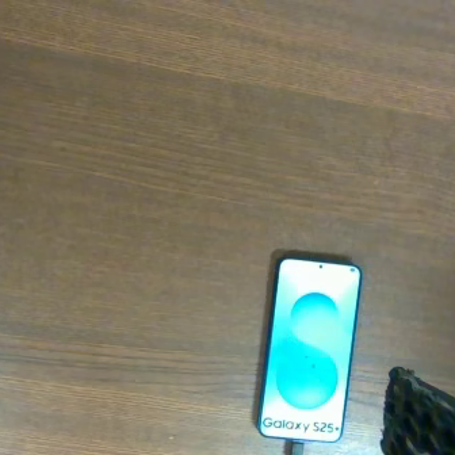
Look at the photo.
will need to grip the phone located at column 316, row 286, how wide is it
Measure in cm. 7.4
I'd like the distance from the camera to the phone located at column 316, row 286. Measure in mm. 382
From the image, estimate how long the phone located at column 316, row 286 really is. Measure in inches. 6.2
